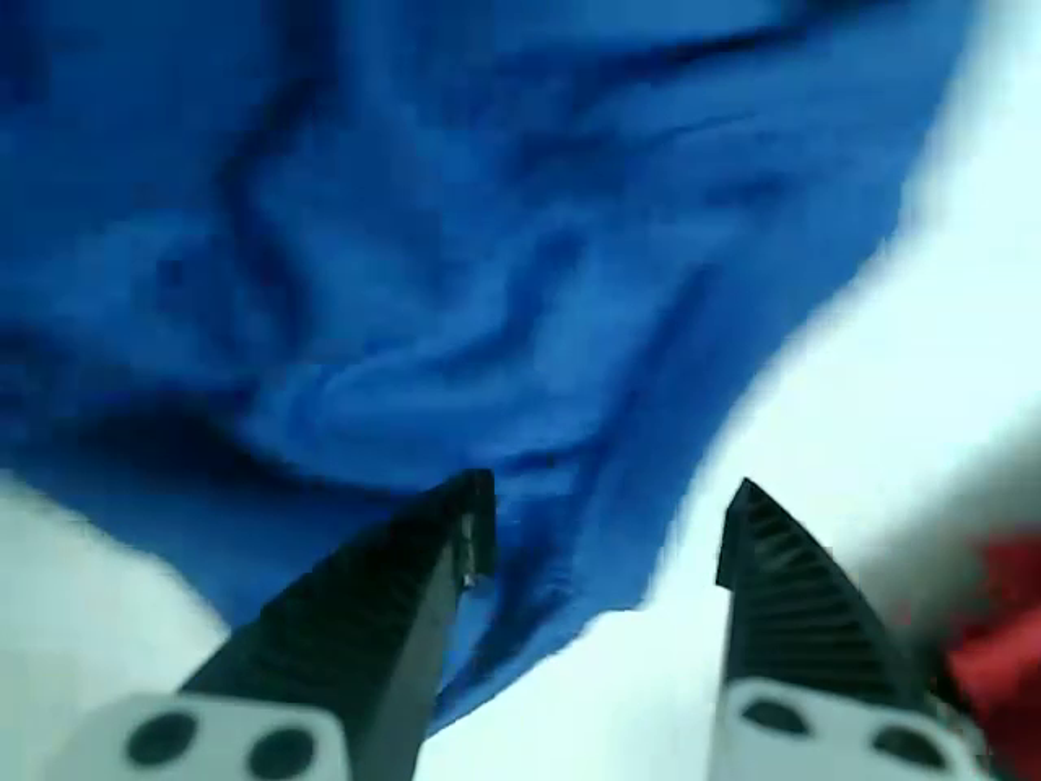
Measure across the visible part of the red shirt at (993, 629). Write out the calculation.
Physical size ≈ 4.8 cm
Endpoints: (993, 539), (993, 747)
Size in the image = 747 − 539 = 208 px
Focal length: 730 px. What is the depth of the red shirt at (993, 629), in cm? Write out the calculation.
Depth = focal length × physical size / size in the image = 730 × 4.8 / 208 = 16.8 cm
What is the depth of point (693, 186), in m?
0.17
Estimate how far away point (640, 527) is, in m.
0.18
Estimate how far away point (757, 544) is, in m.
0.11
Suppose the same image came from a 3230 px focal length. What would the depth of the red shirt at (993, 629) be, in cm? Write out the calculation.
Depth = focal length × physical size / size in the image = 3230 × 4.8 / 208 = 74.5 cm
